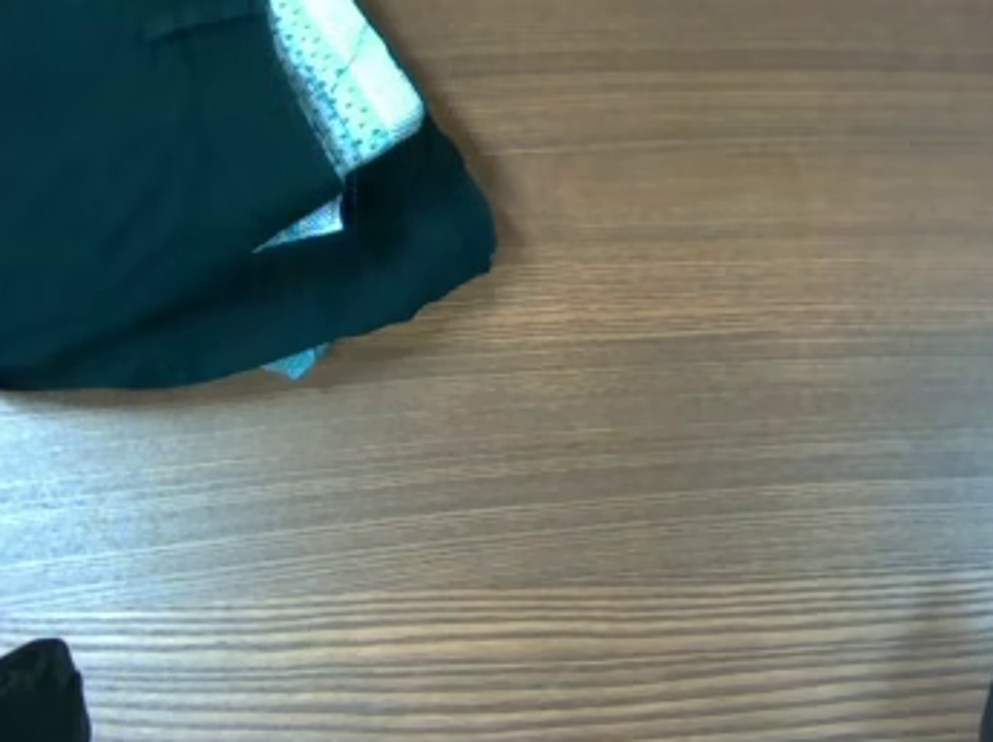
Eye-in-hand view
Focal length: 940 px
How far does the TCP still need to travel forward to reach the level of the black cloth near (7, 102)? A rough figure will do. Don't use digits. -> Thirty centimetres.
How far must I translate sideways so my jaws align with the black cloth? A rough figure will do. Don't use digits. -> Twenty-one centimetres left.
